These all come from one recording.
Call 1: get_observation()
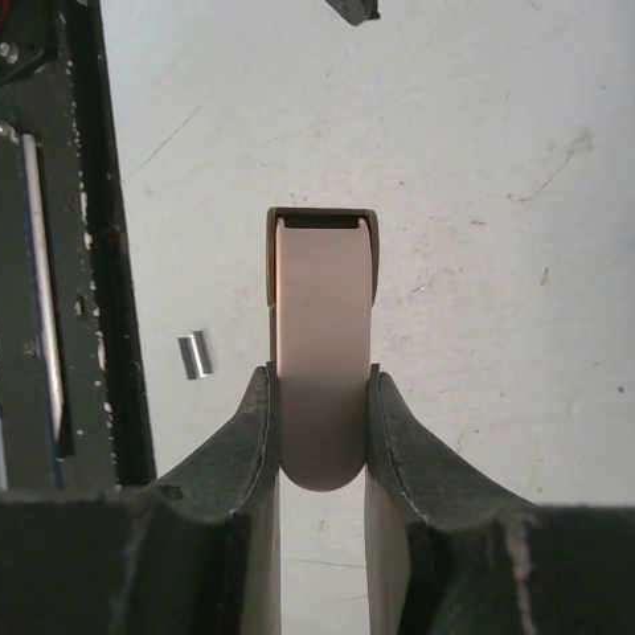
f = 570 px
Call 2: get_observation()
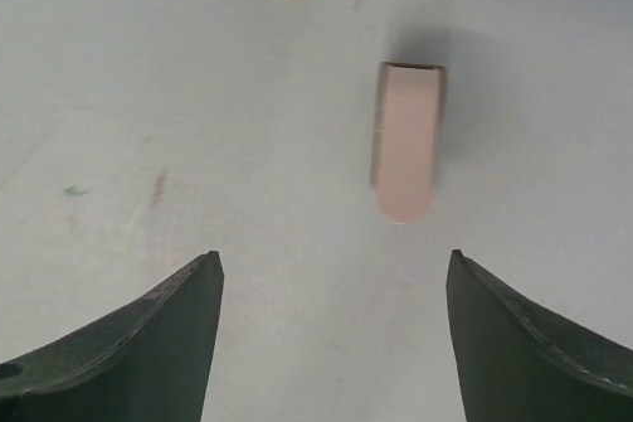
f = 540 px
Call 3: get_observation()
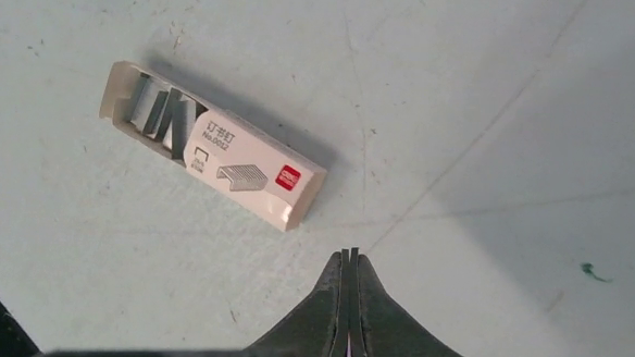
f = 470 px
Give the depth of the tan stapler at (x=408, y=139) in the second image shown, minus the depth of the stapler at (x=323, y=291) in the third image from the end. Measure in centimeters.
8.3
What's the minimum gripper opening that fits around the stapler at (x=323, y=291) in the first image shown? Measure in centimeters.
2.3
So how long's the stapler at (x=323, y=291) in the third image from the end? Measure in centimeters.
6.9
